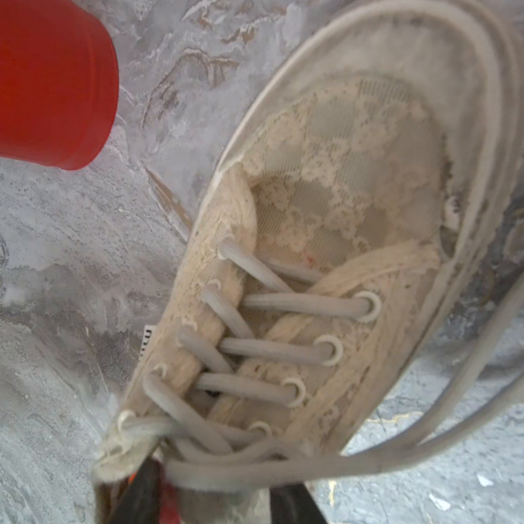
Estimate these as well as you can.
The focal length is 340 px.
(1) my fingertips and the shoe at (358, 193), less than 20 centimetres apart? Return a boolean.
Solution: True
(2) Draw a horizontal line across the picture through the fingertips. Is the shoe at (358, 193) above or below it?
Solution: Above
